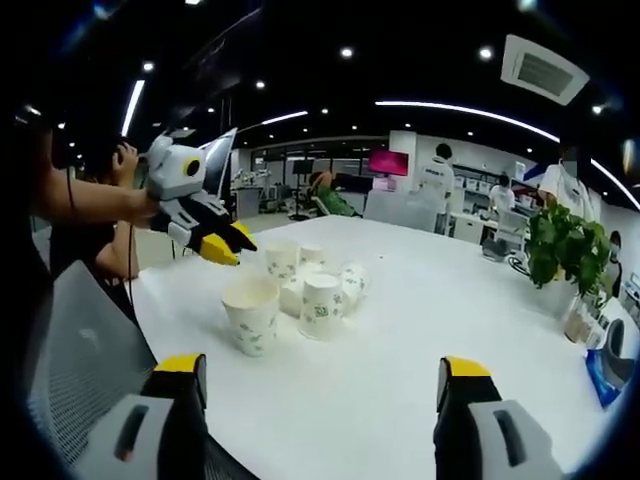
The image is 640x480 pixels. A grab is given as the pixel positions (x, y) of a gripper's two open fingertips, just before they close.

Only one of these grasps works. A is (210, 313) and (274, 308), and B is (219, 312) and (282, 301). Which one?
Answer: B

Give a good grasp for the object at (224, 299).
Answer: [[220, 317], [286, 309]]

